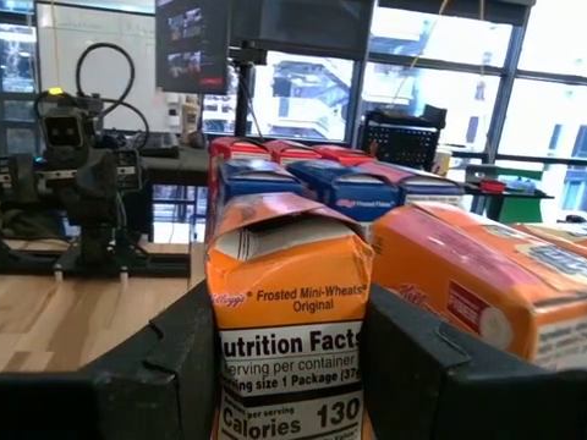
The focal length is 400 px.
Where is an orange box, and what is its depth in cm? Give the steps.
Position in the image: (290, 254)
Edges: (215, 315), (363, 315)
Apparent size = 363 − 215 = 148 px
Actual size ≈ 3.2 cm
Distance = focal length × actual size / apparent size = 400 × 3.2 / 148 = 8.6 cm
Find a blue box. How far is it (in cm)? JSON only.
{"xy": [350, 188], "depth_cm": 21.6}
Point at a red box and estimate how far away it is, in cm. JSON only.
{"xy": [290, 152], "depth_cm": 35.0}
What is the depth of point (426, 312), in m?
0.079
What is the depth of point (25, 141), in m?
1.801
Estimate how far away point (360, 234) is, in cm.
8.9
